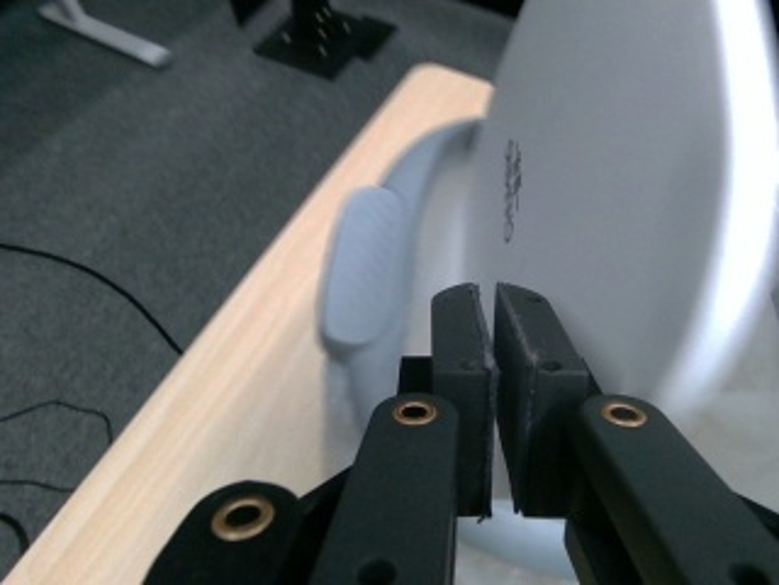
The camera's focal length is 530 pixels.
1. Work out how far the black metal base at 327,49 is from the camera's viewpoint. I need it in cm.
168.0 cm.
